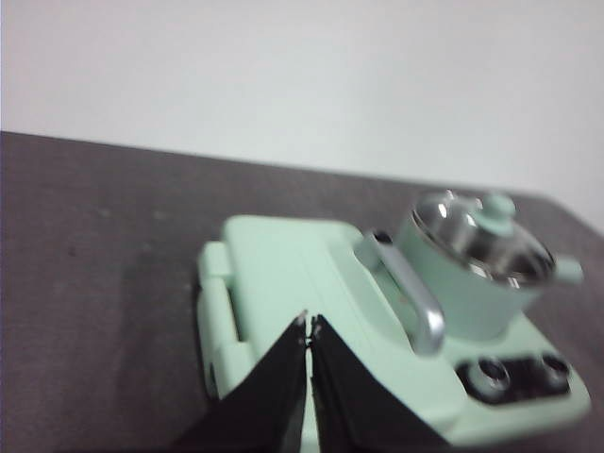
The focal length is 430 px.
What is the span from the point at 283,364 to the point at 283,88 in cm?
68.3

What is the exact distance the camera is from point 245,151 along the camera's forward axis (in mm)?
771

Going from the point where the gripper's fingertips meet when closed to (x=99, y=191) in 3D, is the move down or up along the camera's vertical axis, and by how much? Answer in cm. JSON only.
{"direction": "up", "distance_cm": 7.7}

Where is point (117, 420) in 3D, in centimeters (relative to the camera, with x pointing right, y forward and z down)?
(-14.7, 33.2, 14.9)

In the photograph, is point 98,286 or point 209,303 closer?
point 209,303

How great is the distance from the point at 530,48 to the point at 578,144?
33.7 cm

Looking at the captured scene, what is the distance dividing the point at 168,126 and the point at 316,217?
11.13 inches

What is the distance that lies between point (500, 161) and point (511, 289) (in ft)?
2.21

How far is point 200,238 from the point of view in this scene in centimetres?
54.6

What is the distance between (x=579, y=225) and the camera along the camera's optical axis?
984 mm

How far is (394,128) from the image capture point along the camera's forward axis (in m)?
0.84

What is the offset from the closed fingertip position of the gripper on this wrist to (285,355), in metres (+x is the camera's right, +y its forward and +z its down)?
(-0.006, -0.027, -0.001)

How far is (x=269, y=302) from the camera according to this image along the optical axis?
36.1cm

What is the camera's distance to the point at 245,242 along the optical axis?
422 millimetres

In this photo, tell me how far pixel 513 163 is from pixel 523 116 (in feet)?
0.40

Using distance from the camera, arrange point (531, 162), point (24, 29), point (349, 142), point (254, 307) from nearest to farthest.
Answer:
point (254, 307)
point (24, 29)
point (349, 142)
point (531, 162)

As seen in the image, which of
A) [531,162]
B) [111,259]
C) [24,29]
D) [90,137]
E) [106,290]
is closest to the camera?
[106,290]

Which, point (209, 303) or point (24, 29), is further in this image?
point (24, 29)

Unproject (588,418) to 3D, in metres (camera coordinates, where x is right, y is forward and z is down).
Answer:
(0.311, 0.477, 0.214)

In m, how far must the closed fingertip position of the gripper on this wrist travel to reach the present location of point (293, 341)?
0.02

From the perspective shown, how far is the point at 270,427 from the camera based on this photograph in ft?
0.24

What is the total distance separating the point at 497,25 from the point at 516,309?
0.59 m

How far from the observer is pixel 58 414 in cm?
32.2

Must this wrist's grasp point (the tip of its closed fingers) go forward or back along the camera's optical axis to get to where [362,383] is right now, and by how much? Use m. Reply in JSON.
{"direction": "back", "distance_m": 0.040}

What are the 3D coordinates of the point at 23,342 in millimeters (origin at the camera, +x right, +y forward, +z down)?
(-240, 361, 97)

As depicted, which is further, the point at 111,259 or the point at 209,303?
the point at 111,259

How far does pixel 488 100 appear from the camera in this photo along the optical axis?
0.87 meters
